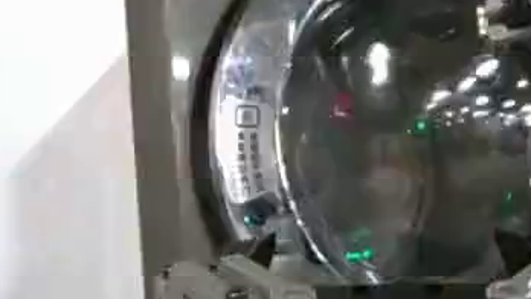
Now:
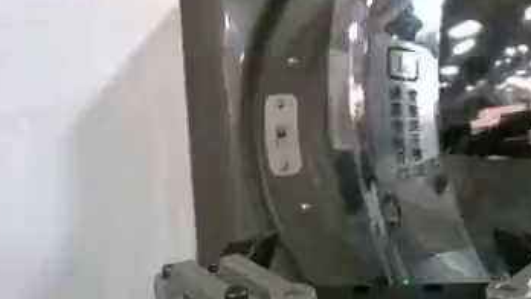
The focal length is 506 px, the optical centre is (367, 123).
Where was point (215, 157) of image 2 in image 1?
[162, 180]
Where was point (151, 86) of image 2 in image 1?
[102, 126]
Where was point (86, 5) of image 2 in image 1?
[34, 47]
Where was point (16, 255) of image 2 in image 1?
out of view
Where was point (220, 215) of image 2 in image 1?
[167, 237]
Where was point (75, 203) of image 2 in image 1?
[18, 249]
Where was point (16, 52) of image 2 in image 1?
out of view
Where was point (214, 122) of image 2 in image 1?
[161, 145]
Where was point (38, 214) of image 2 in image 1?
out of view
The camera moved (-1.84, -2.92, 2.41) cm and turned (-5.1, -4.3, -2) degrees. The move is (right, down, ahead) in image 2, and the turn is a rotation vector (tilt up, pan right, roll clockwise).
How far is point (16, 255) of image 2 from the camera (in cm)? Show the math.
Match in image 1: out of view, so can't triangulate
Depth by eye ≈ 100.8 cm
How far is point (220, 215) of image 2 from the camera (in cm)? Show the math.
Match in image 1: (167, 237)
Lens distortion: small
Corrected for the turn = (167, 237) rotated by (5.1, 4.3, 2) degrees = (209, 182)
Parallax in y = 182 - 215 = -33 px
Pixels from centre = 182 - 123 = 59 px
Depth = (focal length × move down - pixels from centre × move ahead) / parallax = (506 × (-2.92) - 59 × 2.41) / (-33) = (-1477.52 - 142.19) / (-33) = -1619.71 / (-33) = 49.1 cm
